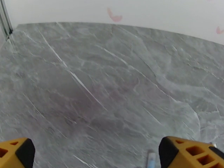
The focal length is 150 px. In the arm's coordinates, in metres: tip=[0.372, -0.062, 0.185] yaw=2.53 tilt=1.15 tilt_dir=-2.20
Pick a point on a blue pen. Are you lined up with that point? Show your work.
Blue pen: pixel (150, 165)
Going straight down, the gripper lands at: (93, 163)
Error right in the image: about 0.105 m
Error up in the image: about -0.012 m
Image right, in the arm's axes = (cos(yaw), sin(yaw)) = (cos(2.53), sin(2.53)) = (-0.819, 0.574)
Image up, in the arm's axes = (-sin(yaw), cos(yaw)) = (-0.574, -0.819)
Move = error right * image right + error up * image up = 0.105 * (-0.819, 0.574) + (-0.012) * (-0.574, -0.819) = (-0.079, 0.070) m
New position = tip + move = (0.372, -0.062) + (-0.079, 0.070) = (0.293, 0.008) m
Length of the move = sqrt((-0.079)^2 + 0.070^2) = 0.106 m
Lined up (within 0.02 m)? 0.106 >= 0.02, so no
